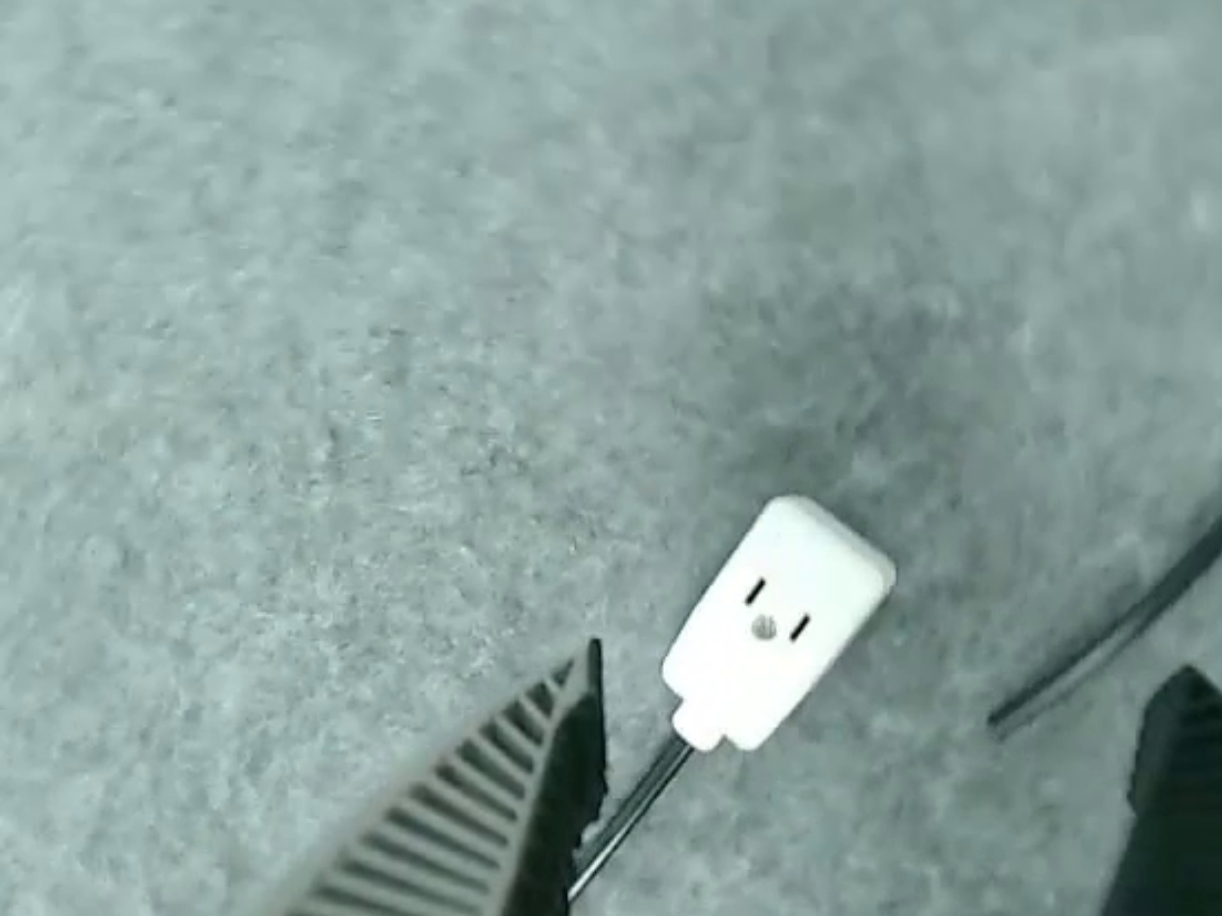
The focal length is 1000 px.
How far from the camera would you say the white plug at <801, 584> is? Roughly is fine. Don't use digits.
eight inches
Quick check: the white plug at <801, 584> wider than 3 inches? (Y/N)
N
